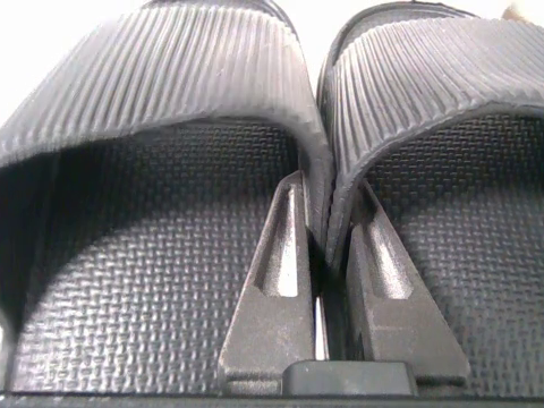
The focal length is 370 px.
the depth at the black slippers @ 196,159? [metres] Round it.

0.12 m

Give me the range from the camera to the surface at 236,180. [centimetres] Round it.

12 cm

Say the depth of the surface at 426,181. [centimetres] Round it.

11 cm

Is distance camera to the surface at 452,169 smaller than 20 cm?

Yes

